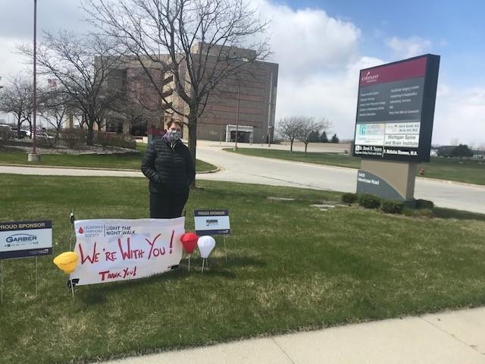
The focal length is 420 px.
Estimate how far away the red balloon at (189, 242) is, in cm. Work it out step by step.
Opposite edges: (189, 232), (189, 253)
True size ≈ 25.1 cm
Apparent size = 253 − 232 = 21 px
Depth = focal length × true size / apparent size = 420 × 25.1 / 21 = 502.0 cm
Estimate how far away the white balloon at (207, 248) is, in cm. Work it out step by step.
Opposite edges: (206, 235), (206, 258)
True size ≈ 26.6 cm
Apparent size = 258 − 235 = 23 px
Depth = focal length × true size / apparent size = 420 × 26.6 / 23 = 485.7 cm
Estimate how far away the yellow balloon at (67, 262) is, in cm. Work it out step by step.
Opposite edges: (53, 261), (78, 261)
True size ≈ 23.9 cm
Apparent size = 78 − 53 = 25 px
Depth = focal length × true size / apparent size = 420 × 23.9 / 25 = 401.5 cm
